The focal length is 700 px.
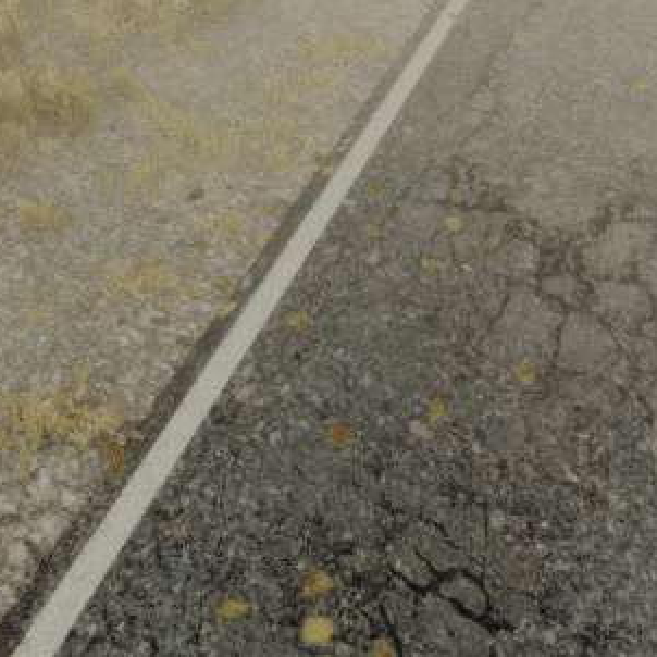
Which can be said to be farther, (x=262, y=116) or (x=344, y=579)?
(x=262, y=116)

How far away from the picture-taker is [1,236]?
469 centimetres

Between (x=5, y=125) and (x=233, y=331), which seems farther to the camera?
(x=5, y=125)

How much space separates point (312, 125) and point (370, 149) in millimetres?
571

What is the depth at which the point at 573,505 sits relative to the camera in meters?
3.77

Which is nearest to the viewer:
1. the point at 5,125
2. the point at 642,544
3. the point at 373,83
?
the point at 642,544

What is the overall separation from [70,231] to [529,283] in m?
3.19

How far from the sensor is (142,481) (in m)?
3.59

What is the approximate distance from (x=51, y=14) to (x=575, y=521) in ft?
20.1

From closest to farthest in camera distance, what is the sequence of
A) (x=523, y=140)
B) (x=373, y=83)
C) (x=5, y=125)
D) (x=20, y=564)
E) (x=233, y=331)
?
(x=20, y=564), (x=233, y=331), (x=5, y=125), (x=523, y=140), (x=373, y=83)

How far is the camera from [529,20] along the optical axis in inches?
283

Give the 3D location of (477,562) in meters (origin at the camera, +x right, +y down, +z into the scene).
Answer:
(0.74, 1.18, 3.50)

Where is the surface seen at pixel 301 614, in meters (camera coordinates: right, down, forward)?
(-0.13, 1.35, 3.24)

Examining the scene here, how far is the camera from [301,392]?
13.3 ft

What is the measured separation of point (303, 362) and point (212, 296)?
2.76 feet

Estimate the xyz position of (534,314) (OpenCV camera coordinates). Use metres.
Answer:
(1.33, -0.09, 4.63)

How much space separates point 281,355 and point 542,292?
1.85 metres

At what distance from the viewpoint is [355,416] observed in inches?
156

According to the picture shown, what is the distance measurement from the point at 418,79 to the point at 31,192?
347 centimetres

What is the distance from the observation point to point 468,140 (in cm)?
579

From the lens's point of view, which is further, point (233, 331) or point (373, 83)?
point (373, 83)

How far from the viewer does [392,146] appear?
18.5 ft

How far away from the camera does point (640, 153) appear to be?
5914mm
